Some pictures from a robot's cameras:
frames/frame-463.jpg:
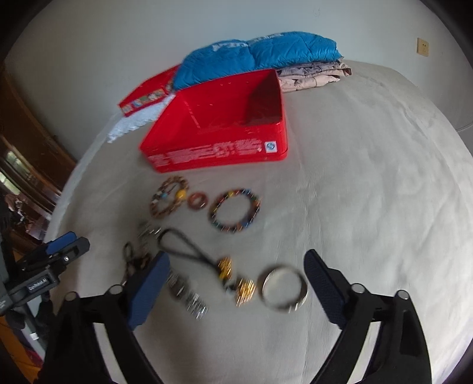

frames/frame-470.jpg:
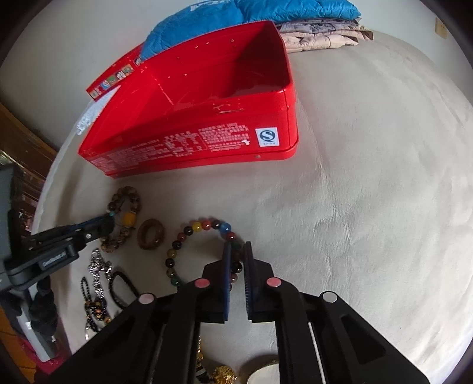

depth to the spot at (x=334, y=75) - 17.5 cm
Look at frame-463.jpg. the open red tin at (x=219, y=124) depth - 36.4 cm
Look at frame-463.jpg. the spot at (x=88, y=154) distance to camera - 59.6 cm
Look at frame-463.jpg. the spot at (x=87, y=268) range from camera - 26.2 cm
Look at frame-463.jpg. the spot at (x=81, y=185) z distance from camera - 45.4 cm
